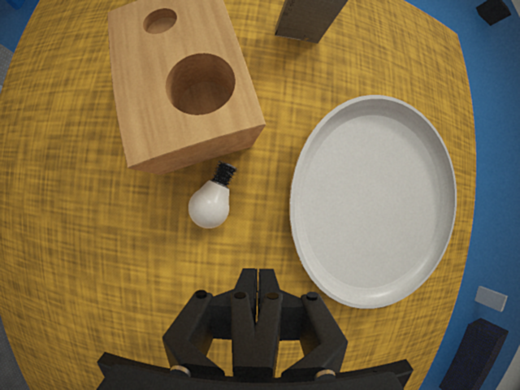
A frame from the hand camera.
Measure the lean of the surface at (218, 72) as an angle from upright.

About 0 deg.

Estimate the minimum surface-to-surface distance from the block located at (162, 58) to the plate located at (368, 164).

About 1 inch.

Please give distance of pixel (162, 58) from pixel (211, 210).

About 3 inches.

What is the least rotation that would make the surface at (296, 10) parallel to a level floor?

About 90 deg.

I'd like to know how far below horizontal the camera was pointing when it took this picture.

About 82 deg.

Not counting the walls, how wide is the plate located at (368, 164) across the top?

About 6 inches.

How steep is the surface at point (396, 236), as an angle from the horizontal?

About 0 deg.

